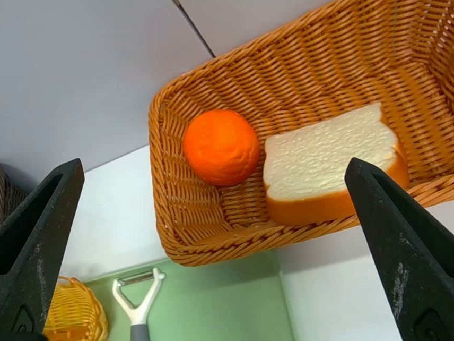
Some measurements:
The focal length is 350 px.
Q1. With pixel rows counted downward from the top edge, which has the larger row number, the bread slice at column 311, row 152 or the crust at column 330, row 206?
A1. the crust

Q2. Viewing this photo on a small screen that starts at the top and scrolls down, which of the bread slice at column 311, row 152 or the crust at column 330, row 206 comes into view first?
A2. the bread slice

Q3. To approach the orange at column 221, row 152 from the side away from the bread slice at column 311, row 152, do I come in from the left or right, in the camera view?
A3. left

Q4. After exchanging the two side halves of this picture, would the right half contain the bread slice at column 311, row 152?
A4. no

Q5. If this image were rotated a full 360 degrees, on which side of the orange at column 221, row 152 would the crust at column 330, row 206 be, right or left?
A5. right

